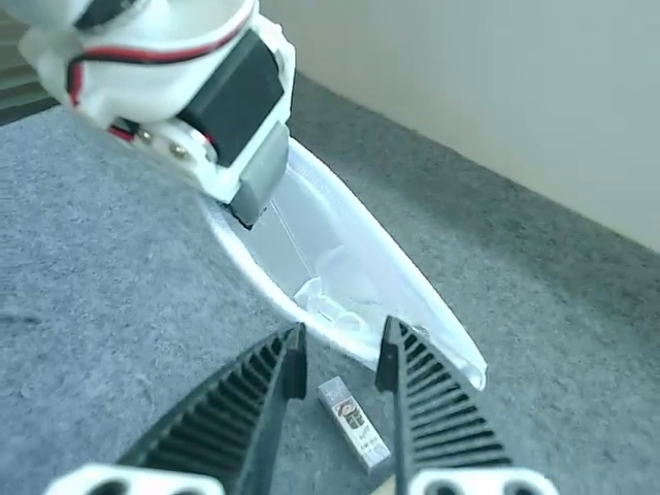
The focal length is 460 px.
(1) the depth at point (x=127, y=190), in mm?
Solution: 446 millimetres
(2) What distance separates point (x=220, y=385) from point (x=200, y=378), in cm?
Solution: 23 centimetres
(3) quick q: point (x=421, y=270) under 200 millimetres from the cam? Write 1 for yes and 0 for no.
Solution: 0
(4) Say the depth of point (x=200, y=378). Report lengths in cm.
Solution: 31 centimetres
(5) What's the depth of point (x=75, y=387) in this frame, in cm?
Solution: 31 centimetres
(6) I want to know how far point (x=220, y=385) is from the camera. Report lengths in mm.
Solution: 99 millimetres
